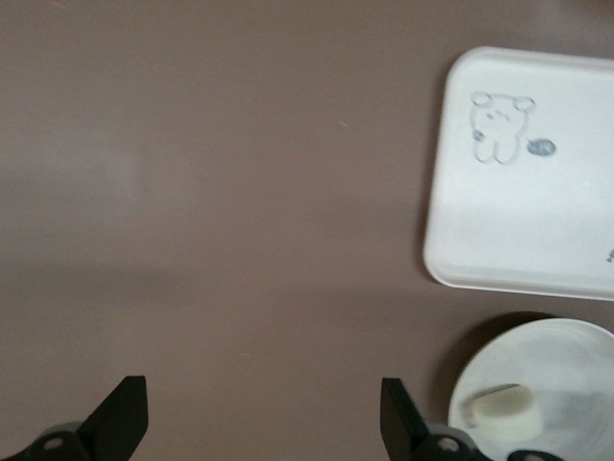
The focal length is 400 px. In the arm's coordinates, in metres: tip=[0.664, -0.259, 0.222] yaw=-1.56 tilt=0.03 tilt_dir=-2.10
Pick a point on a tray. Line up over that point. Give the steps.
Tray: pixel (531, 174)
Where the gripper would land: (272, 289)
Offset right in the image ≈ 0.250 m
Offset up in the image ≈ 0.108 m
Image right, in the arm's axes = (cos(yaw), sin(yaw)) = (cos(-1.56), sin(-1.56)) = (0.011, -1.000)
Image up, in the arm's axes = (-sin(yaw), cos(yaw)) = (1.000, 0.011)
Move = offset right × image right + offset up × image up = 0.250 × (0.011, -1.000) + 0.108 × (1.000, 0.011) = (0.111, -0.249) m
New position = tip + move = (0.664, -0.259) + (0.111, -0.249) = (0.775, -0.508) m
Length of the move = √(0.111² + (-0.249)²) = 0.273 m
Lined up before moving (within 0.02 m)? 0.273 ≥ 0.02, so no
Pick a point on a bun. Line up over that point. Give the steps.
Bun: pixel (504, 410)
Where the gripper would land: (272, 289)
Offset right in the image ≈ 0.238 m
Offset up in the image ≈ -0.133 m
Image right, in the arm's axes = (cos(yaw), sin(yaw)) = (cos(-1.56), sin(-1.56)) = (0.011, -1.000)
Image up, in the arm's axes = (-sin(yaw), cos(yaw)) = (1.000, 0.011)
Move = offset right × image right + offset up × image up = 0.238 × (0.011, -1.000) + (-0.133) × (1.000, 0.011) = (-0.130, -0.239) m
New position = tip + move = (0.664, -0.259) + (-0.130, -0.239) = (0.534, -0.498) m
Length of the move = √((-0.130)² + (-0.239)²) = 0.272 m
Lined up before moving (within 0.02 m)? 0.272 ≥ 0.02, so no
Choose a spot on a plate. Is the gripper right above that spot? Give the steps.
Plate: pixel (573, 359)
Where the gripper would land: (272, 289)
Offset right in the image ≈ 0.304 m
Offset up in the image ≈ -0.079 m
Image right, in the arm's axes = (cos(yaw), sin(yaw)) = (cos(-1.56), sin(-1.56)) = (0.011, -1.000)
Image up, in the arm's axes = (-sin(yaw), cos(yaw)) = (1.000, 0.011)
Move = offset right × image right + offset up × image up = 0.304 × (0.011, -1.000) + (-0.079) × (1.000, 0.011) = (-0.076, -0.305) m
New position = tip + move = (0.664, -0.259) + (-0.076, -0.305) = (0.588, -0.564) m
Length of the move = √((-0.076)² + (-0.305)²) = 0.314 m
Lined up (within 0.02 m)? 0.314 ≥ 0.02, so no
